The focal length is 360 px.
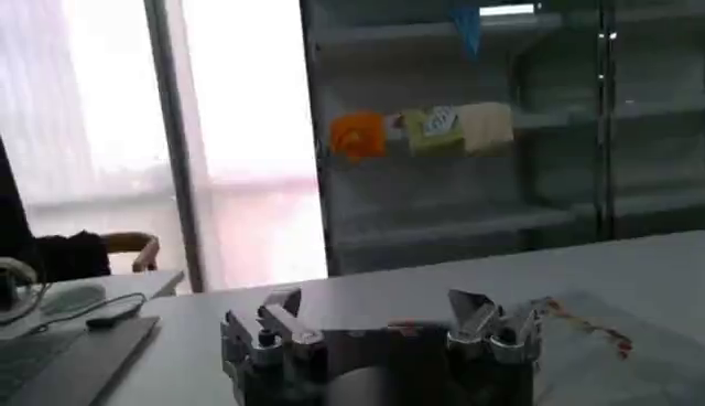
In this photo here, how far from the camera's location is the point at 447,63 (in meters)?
1.611

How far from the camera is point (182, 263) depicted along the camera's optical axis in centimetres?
186.7

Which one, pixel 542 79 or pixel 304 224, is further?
pixel 304 224

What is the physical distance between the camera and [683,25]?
57.57 inches

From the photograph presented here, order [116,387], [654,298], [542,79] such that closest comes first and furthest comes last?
1. [116,387]
2. [654,298]
3. [542,79]

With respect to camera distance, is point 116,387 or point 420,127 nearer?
point 116,387

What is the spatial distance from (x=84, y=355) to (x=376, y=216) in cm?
117.9

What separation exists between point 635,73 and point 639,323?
1744 mm

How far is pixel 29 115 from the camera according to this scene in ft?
5.637

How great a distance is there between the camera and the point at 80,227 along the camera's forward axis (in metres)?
1.816

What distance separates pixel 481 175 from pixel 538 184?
0.237 meters

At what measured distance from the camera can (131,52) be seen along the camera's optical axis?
1.711m

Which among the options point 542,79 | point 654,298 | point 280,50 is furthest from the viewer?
point 280,50

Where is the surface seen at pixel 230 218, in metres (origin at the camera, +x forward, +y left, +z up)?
(1.828, 0.619, -0.058)

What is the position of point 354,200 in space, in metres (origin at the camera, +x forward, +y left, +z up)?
(1.630, -0.002, 0.032)

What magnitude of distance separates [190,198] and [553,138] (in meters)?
1.665

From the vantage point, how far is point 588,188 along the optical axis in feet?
4.618

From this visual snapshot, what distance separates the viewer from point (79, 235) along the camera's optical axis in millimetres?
1600

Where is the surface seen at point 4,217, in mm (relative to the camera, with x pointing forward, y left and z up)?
(827, 798, -24)

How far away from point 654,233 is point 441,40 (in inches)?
54.88

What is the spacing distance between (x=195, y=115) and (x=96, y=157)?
0.537 meters

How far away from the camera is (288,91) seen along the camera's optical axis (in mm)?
1738

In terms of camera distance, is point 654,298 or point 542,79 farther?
point 542,79
